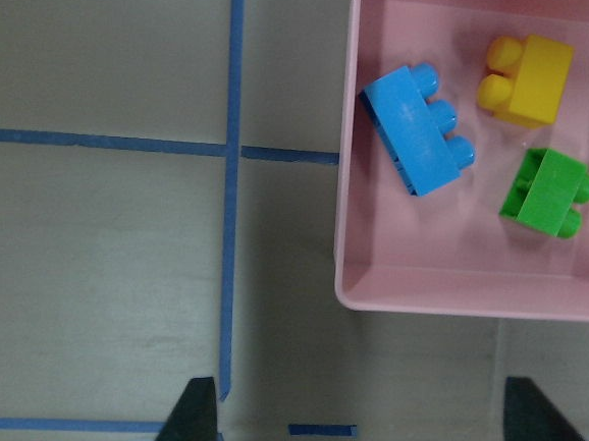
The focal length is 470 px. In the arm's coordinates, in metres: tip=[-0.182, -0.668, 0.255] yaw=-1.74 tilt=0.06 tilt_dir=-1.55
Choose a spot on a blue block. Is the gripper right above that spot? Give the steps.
Blue block: pixel (411, 125)
Going straight down, the gripper lands at: (335, 292)
Gap right in the image ≈ 0.066 m
Gap up in the image ≈ 0.106 m
Image right, in the arm's axes = (cos(yaw), sin(yaw)) = (cos(-1.74), sin(-1.74)) = (-0.168, -0.986)
Image up, in the arm's axes = (-sin(yaw), cos(yaw)) = (0.986, -0.168)
Move = gap right × image right + gap up × image up = 0.066 × (-0.168, -0.986) + 0.106 × (0.986, -0.168) = (0.093, -0.083) m
Target = tip + move = (-0.182, -0.668) + (0.093, -0.083) = (-0.089, -0.751) m
Distance to move = √(0.093² + (-0.083)²) = 0.125 m
Lined up (within 0.02 m)? 0.125 ≥ 0.02, so no
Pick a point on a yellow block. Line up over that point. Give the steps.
Yellow block: pixel (522, 95)
Going straight down, the gripper lands at: (335, 292)
Gap right in the image ≈ 0.152 m
Gap up in the image ≈ 0.128 m
Image right, in the arm's axes = (cos(yaw), sin(yaw)) = (cos(-1.74), sin(-1.74)) = (-0.168, -0.986)
Image up, in the arm's axes = (-sin(yaw), cos(yaw)) = (0.986, -0.168)
Move = gap right × image right + gap up × image up = 0.152 × (-0.168, -0.986) + 0.128 × (0.986, -0.168) = (0.101, -0.171) m
Target = tip + move = (-0.182, -0.668) + (0.101, -0.171) = (-0.081, -0.839) m
Distance to move = √(0.101² + (-0.171)²) = 0.199 m
Lined up before the move (within 0.02 m)? 0.199 ≥ 0.02, so no
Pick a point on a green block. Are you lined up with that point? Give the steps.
Green block: pixel (551, 181)
Going straight down, the gripper lands at: (335, 292)
Gap right in the image ≈ 0.179 m
Gap up in the image ≈ 0.062 m
Image right, in the arm's axes = (cos(yaw), sin(yaw)) = (cos(-1.74), sin(-1.74)) = (-0.168, -0.986)
Image up, in the arm's axes = (-sin(yaw), cos(yaw)) = (0.986, -0.168)
Move = gap right × image right + gap up × image up = 0.179 × (-0.168, -0.986) + 0.062 × (0.986, -0.168) = (0.031, -0.187) m
Target = tip + move = (-0.182, -0.668) + (0.031, -0.187) = (-0.151, -0.855) m
Distance to move = √(0.031² + (-0.187)²) = 0.190 m
Lined up (within 0.02 m)? 0.190 ≥ 0.02, so no
